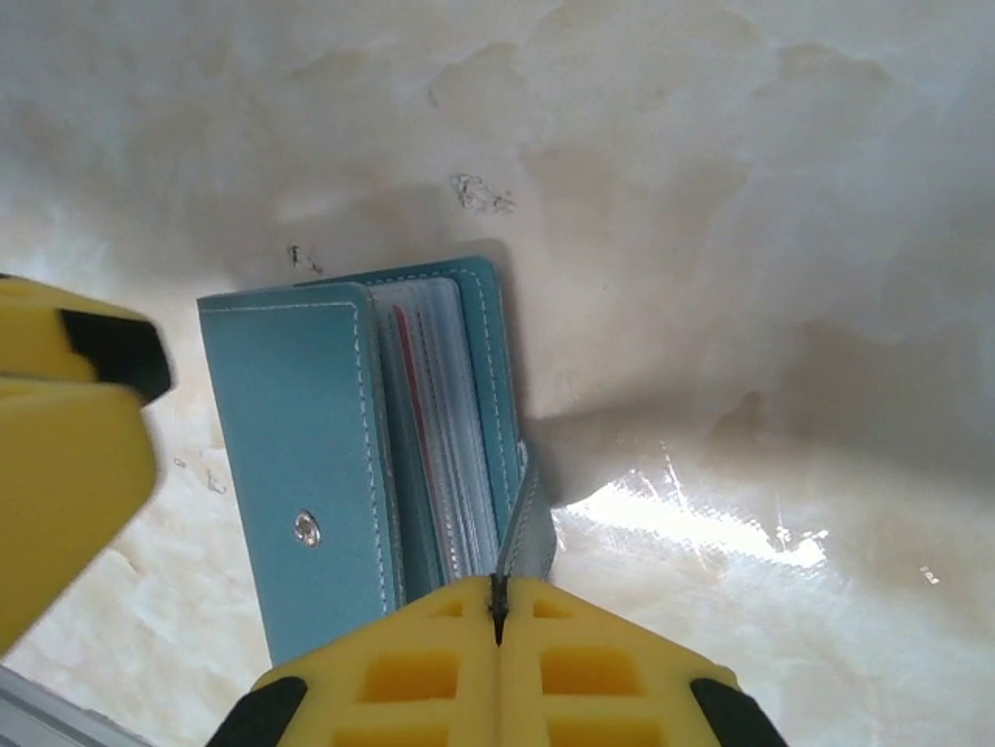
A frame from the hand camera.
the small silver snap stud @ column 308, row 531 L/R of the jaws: left
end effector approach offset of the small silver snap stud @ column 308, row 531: 0.037 meters
